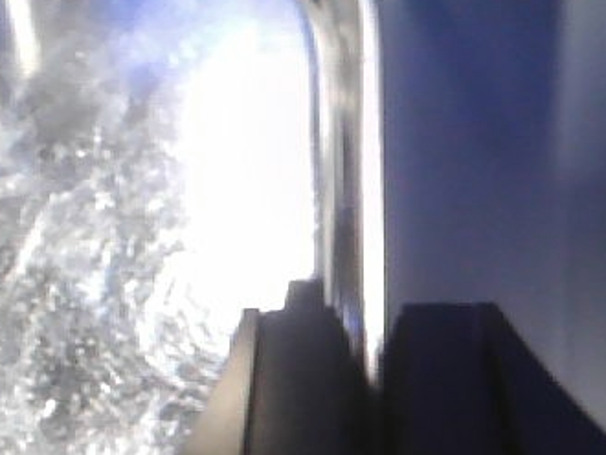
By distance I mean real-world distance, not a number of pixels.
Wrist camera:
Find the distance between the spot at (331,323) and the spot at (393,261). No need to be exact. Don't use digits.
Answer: Twelve centimetres
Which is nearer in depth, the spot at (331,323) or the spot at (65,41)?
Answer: The spot at (331,323)
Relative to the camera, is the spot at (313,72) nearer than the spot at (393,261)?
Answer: Yes
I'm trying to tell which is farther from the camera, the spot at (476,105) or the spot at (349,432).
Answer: The spot at (476,105)
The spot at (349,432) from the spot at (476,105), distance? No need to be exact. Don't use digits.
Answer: Fourteen centimetres
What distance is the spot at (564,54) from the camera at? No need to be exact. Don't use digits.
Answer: Twenty-two centimetres
